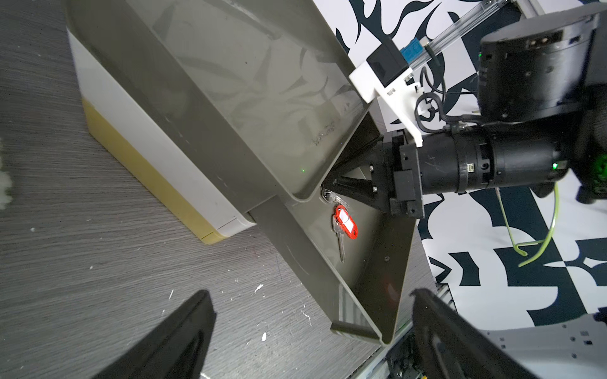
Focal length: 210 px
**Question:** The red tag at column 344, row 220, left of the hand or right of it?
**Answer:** right

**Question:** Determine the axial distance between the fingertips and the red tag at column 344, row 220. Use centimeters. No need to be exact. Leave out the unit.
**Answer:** 15

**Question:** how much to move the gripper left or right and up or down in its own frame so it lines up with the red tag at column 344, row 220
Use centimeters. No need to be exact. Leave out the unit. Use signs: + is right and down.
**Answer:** (4, 7)

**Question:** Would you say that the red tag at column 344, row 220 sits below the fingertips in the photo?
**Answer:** no

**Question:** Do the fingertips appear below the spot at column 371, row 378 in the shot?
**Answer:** no

